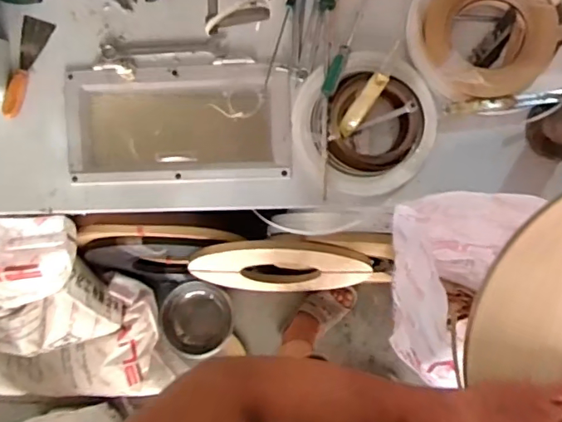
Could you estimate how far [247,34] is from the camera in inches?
33.08

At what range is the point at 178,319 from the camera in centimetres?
143.8

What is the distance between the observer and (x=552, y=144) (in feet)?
2.654

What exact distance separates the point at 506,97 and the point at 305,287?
0.746 m

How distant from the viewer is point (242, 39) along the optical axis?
0.843m

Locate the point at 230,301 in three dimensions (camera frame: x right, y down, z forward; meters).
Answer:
(-0.142, 0.253, 1.434)

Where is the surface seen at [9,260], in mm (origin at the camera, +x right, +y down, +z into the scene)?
(-536, 97, 1010)

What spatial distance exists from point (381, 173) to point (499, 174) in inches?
7.59

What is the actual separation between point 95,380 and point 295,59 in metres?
1.004

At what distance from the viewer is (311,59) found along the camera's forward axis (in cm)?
83.3

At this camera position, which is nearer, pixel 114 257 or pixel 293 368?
pixel 293 368

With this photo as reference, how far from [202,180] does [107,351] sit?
0.710 meters

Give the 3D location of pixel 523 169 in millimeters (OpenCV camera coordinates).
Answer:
(392, -68, 827)

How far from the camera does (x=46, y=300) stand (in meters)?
1.144

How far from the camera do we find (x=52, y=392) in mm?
1367

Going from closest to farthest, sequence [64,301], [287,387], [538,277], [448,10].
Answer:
[287,387], [538,277], [448,10], [64,301]

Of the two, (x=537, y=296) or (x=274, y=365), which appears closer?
(x=274, y=365)

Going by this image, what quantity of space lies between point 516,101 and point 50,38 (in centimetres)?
77.5

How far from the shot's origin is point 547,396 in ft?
1.624

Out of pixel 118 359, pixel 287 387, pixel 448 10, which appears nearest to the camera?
pixel 287 387

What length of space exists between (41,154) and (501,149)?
2.516 feet

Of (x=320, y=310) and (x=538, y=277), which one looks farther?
(x=320, y=310)

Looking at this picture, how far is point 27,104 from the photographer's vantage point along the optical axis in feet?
2.861
